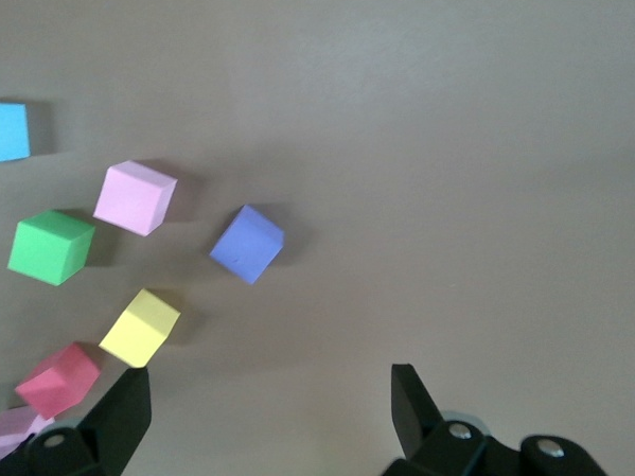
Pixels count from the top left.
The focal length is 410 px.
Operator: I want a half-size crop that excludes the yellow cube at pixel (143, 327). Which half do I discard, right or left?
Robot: Left
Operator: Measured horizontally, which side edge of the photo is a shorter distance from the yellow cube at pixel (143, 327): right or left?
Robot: Left
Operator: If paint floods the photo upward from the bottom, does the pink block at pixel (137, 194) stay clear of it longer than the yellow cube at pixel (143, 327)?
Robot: Yes
